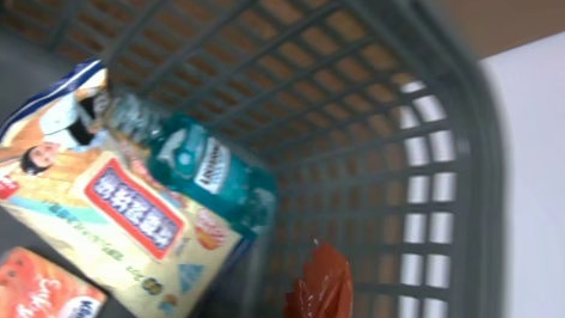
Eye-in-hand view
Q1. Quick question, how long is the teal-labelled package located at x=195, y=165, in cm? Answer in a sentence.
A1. I'd say 14.4 centimetres.

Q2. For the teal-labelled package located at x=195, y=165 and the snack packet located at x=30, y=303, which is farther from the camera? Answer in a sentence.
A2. The teal-labelled package is deeper.

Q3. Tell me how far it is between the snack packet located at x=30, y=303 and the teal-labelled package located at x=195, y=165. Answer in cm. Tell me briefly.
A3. Roughly 16.4 centimetres in a straight line.

